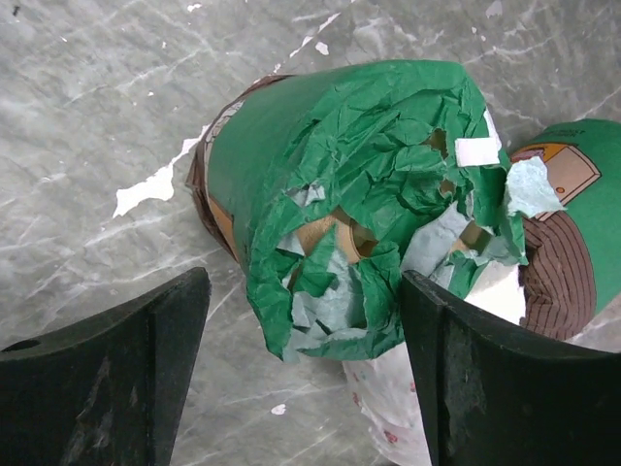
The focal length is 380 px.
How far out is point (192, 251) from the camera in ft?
0.73

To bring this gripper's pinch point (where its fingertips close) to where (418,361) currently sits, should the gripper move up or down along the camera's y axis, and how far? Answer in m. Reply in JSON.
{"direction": "down", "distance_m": 0.024}

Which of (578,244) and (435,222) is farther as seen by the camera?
(578,244)

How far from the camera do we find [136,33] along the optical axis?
0.19 m

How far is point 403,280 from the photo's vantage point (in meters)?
0.14

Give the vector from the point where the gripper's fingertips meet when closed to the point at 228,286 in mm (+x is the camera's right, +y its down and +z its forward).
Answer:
(-52, 18, 87)

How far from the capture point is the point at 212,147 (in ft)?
0.60

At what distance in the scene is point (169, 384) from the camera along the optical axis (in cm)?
10.8

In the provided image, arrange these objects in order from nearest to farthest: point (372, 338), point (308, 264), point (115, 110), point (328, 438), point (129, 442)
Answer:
1. point (129, 442)
2. point (308, 264)
3. point (372, 338)
4. point (115, 110)
5. point (328, 438)

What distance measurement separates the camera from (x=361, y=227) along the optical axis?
126mm

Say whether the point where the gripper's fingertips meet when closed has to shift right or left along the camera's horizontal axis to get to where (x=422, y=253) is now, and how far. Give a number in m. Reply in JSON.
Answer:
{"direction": "right", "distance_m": 0.039}

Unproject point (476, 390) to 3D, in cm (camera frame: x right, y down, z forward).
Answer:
(3.3, 3.3, 7.8)

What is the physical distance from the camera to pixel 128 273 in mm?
210

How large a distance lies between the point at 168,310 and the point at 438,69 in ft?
0.37

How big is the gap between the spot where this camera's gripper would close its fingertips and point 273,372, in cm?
14.3

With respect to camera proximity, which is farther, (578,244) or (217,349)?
(217,349)

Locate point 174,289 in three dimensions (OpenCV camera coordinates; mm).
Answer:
(-43, 18, 114)

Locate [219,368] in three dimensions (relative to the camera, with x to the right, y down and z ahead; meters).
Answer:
(-0.063, 0.089, 0.246)

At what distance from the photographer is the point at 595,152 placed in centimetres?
23.9

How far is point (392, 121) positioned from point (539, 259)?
0.15 meters

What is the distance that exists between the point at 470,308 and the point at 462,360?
0.02 m

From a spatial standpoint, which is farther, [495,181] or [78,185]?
[78,185]

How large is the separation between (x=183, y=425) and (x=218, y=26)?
0.24m

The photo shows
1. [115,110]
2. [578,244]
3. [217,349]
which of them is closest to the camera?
[115,110]

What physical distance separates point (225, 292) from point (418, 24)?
0.704 feet

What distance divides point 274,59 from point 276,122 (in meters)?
0.12

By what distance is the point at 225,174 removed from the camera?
0.477 feet
